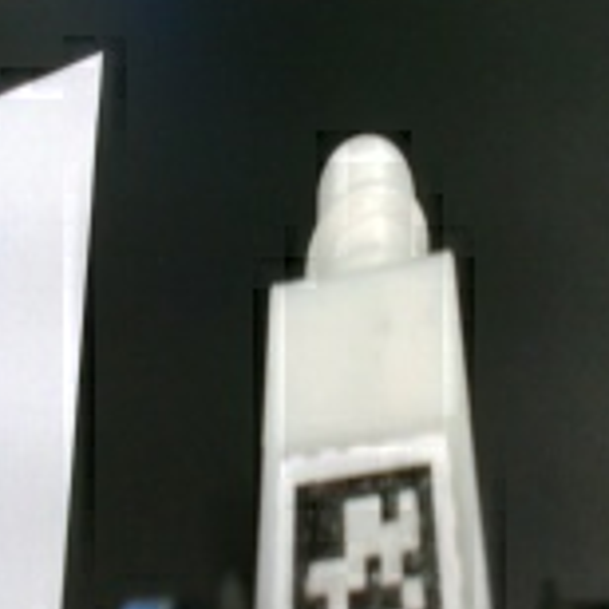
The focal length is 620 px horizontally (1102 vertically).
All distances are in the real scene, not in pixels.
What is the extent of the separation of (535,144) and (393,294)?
0.068 meters

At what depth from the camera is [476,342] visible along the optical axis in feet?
0.423

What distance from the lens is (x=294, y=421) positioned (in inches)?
3.65

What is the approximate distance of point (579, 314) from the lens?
0.126m

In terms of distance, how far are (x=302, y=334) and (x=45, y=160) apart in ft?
0.375

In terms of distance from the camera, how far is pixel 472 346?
129 mm

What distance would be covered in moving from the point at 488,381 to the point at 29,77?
0.505 ft

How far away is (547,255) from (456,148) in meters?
0.029

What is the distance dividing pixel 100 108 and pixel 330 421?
0.405 feet

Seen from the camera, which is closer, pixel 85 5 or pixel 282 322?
pixel 282 322

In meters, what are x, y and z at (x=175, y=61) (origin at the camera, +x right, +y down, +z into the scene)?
(-0.038, -0.041, 0.192)

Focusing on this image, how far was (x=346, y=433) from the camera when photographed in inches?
3.54

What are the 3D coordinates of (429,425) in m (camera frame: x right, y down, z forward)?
(0.018, 0.010, 0.087)

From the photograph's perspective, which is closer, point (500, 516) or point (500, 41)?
point (500, 516)

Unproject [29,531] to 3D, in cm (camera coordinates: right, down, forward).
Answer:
(-5.6, 2.6, 13.3)

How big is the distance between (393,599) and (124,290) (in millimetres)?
98

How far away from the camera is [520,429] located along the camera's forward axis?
11.9 centimetres

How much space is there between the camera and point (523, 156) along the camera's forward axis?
0.483 ft

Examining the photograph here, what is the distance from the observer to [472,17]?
6.78 inches

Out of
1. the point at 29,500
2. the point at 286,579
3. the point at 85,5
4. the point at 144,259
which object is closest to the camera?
the point at 286,579

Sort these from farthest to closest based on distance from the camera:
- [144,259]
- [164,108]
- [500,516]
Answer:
[164,108] > [144,259] > [500,516]

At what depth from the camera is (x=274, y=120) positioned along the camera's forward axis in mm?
172

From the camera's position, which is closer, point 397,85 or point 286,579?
point 286,579
